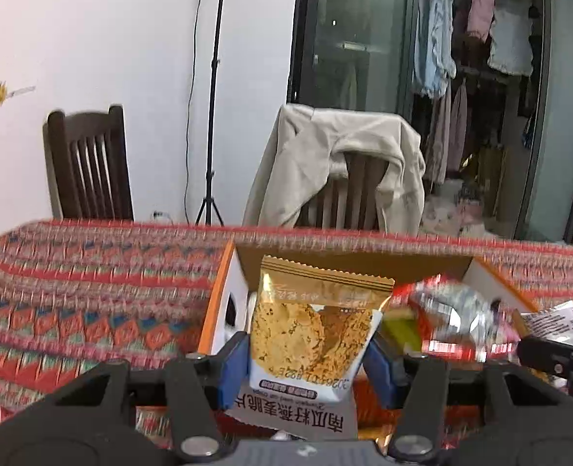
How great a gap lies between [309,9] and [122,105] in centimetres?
120.3

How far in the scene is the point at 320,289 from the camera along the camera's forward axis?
0.510 feet

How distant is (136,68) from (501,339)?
1.321 meters

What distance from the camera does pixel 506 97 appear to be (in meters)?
3.318

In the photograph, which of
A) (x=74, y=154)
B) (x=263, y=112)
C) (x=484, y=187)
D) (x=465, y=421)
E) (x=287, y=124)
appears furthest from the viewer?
(x=484, y=187)

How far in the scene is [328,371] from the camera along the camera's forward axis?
0.133m

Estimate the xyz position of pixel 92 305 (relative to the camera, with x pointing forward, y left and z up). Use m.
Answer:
(0.393, 0.236, -0.085)

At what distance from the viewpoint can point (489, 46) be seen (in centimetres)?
251.2

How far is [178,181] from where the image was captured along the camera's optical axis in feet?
5.503

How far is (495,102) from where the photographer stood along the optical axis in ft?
10.834

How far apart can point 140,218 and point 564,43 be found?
2.835 meters

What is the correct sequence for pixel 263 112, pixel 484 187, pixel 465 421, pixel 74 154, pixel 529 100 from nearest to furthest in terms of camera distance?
pixel 465 421
pixel 74 154
pixel 263 112
pixel 529 100
pixel 484 187

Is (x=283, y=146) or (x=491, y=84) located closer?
(x=283, y=146)

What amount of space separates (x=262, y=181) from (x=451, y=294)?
0.966m

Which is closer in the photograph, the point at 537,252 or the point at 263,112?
the point at 537,252

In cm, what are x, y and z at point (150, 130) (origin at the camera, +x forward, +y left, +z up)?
(134.2, 53.9, 40.8)

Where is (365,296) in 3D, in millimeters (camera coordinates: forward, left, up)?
(150, -33, -26)

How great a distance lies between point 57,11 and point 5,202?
1.516 feet

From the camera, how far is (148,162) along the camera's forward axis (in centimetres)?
136.0

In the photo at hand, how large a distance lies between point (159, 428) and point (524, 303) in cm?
37.7

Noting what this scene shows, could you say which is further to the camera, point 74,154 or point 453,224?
point 453,224

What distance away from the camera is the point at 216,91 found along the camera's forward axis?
1.684 m

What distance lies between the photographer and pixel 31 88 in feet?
1.952
